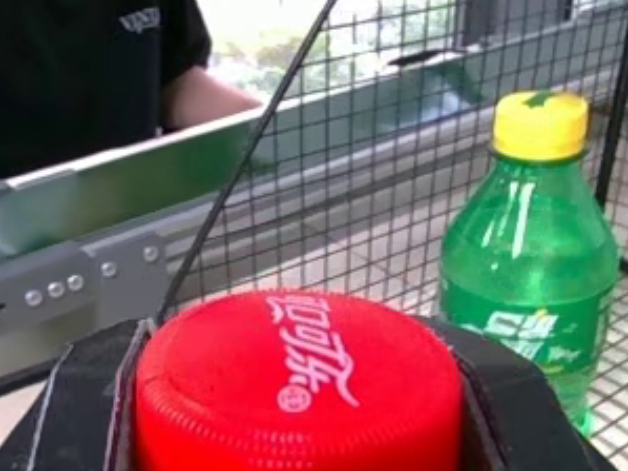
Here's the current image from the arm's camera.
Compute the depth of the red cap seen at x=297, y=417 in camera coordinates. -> About 2.7 in.
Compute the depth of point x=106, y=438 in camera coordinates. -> About 2.6 in.
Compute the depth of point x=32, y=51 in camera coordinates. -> About 30.9 in.
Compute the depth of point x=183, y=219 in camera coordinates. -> About 17.1 in.
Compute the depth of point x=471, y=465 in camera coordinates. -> About 2.9 in.
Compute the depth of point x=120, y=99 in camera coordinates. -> About 34.7 in.
